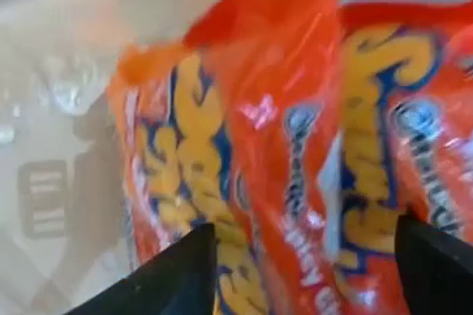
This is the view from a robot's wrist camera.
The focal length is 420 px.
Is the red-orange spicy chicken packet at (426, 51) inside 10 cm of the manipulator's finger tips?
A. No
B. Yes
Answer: B
